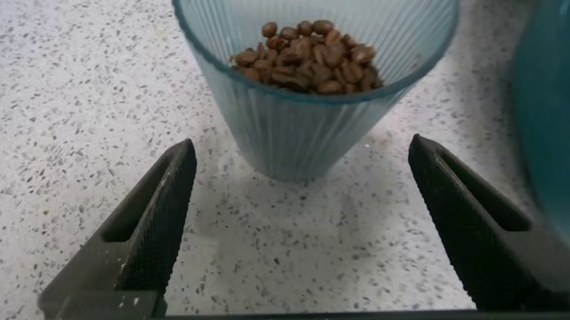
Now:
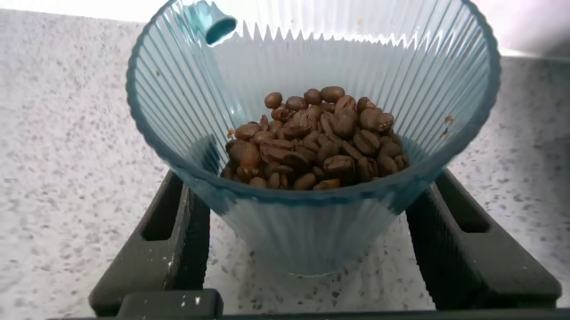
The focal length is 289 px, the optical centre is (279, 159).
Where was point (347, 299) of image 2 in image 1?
[313, 201]
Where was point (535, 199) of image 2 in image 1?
[467, 116]
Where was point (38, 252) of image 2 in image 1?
out of view
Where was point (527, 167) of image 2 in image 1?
[464, 89]
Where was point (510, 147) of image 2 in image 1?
[454, 71]
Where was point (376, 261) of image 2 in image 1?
[337, 169]
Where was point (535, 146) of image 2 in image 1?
[473, 70]
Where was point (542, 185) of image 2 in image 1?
[474, 104]
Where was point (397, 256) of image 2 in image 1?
[355, 164]
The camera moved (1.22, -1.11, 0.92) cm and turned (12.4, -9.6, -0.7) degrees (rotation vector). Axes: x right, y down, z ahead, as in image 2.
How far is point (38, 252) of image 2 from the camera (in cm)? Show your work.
Same point in image 1: out of view, so can't triangulate
Depth by eye ≈ 17.9 cm
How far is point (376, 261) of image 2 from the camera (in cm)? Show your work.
Same point in image 1: (337, 169)
Lens distortion: small
With the camera's turn undone = (337, 169) rotated by (-12.4, 9.6, 0.7) degrees = (392, 237)
Disparity in y = 237 - 261 = -24 px
Pixels from centre = 237 - 159 = 78 px
Depth = (focal length × move down - pixels from centre × move ahead) / disparity = (289 × (-1.11) - 78 × 0.92) / (-24) = (-320.79 - 71.76) / (-24) = -392.55 / (-24) = 16.4 cm
